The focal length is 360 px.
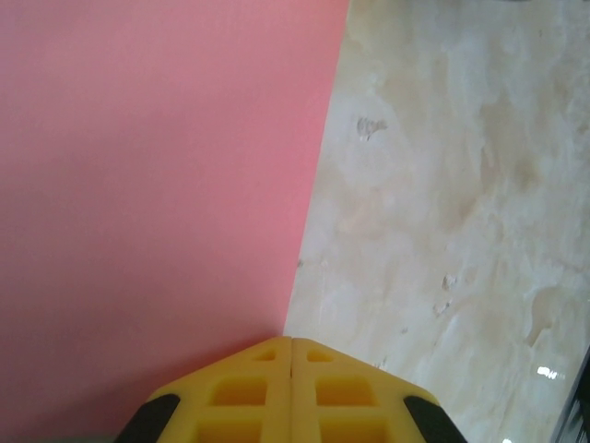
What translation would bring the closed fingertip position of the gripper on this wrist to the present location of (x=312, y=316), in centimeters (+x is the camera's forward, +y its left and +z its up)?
(0.9, -0.6, 0.9)

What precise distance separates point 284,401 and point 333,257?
51 millimetres

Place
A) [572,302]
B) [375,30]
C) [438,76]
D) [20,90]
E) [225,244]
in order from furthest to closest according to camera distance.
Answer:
[572,302] → [438,76] → [375,30] → [225,244] → [20,90]

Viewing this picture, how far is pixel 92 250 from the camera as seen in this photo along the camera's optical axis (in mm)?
69

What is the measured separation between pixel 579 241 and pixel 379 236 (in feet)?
0.66

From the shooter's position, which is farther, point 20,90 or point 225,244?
point 225,244

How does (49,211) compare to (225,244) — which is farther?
(225,244)

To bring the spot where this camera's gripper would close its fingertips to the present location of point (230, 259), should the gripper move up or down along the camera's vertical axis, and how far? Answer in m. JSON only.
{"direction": "up", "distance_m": 0.026}

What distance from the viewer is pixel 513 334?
0.18m

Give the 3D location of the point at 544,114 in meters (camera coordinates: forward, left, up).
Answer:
(0.196, -0.140, 0.060)

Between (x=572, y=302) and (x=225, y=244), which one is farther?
(x=572, y=302)

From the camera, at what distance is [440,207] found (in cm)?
13.8

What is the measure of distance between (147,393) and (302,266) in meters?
0.05

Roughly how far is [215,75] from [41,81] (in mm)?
34

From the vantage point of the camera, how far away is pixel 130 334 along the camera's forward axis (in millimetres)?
74

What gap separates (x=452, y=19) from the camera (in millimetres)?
140

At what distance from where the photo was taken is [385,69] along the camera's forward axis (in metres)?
0.12

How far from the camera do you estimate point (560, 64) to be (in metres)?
0.21

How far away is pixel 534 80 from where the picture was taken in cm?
18.8

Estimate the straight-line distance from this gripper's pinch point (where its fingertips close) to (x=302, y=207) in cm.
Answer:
3.9

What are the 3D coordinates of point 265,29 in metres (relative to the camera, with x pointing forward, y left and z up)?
(0.089, 0.006, 0.048)

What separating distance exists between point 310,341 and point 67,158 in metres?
0.07

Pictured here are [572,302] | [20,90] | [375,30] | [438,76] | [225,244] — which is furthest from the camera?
[572,302]

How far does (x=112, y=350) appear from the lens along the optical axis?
0.236 ft

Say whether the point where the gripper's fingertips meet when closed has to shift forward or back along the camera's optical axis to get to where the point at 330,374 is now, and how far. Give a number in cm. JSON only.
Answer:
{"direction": "back", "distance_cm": 2.2}

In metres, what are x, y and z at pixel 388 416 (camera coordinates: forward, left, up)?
(0.058, -0.016, -0.031)
